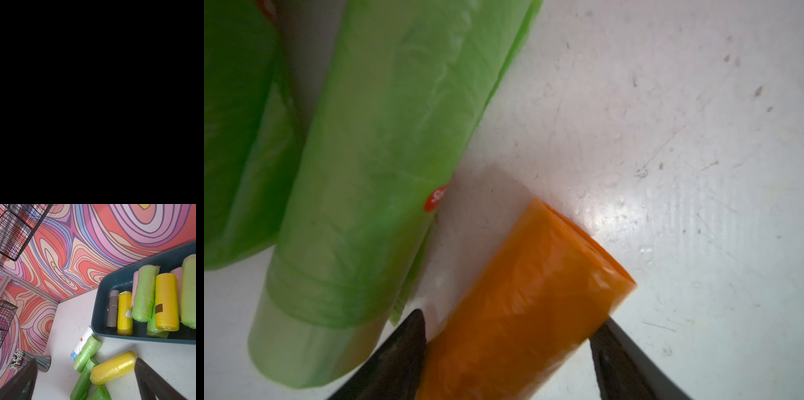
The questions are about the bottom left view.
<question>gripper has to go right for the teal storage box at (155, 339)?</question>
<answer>yes</answer>
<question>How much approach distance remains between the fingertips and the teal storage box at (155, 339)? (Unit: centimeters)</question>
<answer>Estimated 13.1 cm.</answer>
